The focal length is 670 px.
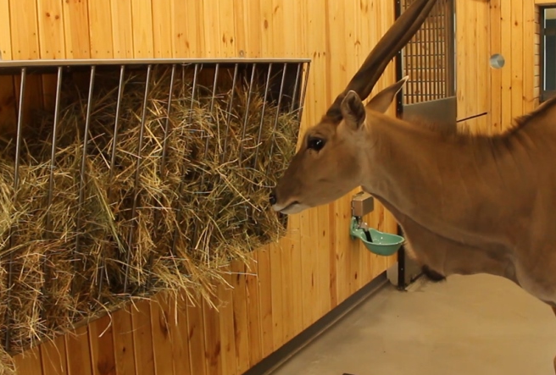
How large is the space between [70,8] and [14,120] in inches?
13.9

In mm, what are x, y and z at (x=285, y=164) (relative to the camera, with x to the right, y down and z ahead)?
(25, -81, 2375)

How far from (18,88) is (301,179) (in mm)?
876

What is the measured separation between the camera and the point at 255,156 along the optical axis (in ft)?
7.33

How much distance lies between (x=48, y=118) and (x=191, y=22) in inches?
26.7

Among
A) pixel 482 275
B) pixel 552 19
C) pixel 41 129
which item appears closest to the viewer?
pixel 41 129

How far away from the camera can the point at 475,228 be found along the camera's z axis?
2.12 metres

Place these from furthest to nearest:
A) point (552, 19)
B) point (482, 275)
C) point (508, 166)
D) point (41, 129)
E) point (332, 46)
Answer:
point (552, 19)
point (482, 275)
point (332, 46)
point (508, 166)
point (41, 129)

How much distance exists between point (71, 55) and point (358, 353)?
1.98 meters

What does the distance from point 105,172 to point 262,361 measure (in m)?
1.42

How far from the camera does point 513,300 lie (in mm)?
3844

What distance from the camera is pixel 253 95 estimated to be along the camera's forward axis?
227 cm

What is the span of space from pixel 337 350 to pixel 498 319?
94 centimetres

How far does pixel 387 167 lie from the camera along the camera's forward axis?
210 cm

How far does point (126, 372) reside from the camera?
2.13 m

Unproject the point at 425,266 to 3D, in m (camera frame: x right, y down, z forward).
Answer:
(0.49, 0.26, 2.26)

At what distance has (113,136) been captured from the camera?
1.72 m

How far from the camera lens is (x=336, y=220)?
342 cm

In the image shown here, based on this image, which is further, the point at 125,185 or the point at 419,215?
the point at 419,215

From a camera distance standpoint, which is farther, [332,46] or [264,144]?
[332,46]

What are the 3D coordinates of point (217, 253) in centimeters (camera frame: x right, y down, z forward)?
(-18, 20, 206)

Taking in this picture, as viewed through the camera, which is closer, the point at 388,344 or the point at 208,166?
the point at 208,166

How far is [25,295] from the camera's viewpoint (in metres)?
1.56
